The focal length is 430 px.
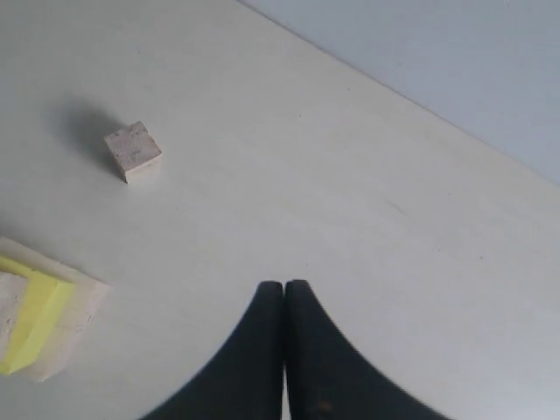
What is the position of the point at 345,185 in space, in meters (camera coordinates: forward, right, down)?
(0.489, 0.076, -0.007)

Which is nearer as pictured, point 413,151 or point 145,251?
point 145,251

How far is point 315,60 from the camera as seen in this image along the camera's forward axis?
52.3 cm

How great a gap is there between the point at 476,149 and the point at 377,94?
5.73 inches

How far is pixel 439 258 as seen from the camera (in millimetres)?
495

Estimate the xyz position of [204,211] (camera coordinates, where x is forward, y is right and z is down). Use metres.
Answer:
(0.439, -0.076, 0.019)

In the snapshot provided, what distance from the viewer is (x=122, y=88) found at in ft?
1.485

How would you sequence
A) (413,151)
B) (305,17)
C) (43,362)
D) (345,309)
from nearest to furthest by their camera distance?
1. (43,362)
2. (345,309)
3. (305,17)
4. (413,151)

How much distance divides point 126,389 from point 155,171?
0.662ft

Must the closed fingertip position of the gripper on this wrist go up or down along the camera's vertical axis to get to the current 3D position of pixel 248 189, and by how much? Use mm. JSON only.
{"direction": "up", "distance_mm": 37}

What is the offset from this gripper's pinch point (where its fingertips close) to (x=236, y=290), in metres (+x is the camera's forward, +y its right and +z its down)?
(0.306, -0.043, 0.064)

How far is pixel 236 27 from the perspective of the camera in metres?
0.507

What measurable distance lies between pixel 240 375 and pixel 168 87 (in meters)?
0.434

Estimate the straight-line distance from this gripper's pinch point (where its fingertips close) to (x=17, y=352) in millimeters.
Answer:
211

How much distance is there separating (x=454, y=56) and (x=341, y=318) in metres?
0.297

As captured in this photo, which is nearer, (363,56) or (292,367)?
(292,367)

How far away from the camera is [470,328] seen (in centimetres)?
48.2

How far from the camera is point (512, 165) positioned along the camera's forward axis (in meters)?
0.557

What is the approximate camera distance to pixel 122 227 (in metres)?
0.416

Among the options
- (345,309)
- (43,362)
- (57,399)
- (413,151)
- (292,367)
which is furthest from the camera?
(413,151)

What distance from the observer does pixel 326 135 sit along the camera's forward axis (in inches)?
19.67

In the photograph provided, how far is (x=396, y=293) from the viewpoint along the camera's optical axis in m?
0.470

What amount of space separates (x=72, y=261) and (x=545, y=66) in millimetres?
481

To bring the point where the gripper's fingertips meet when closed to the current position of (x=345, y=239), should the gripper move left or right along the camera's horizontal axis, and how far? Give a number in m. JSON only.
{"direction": "right", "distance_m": 0.071}

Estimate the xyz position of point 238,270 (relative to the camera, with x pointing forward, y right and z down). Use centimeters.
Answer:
(43.2, -4.0, 7.9)

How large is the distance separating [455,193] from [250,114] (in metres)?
0.264
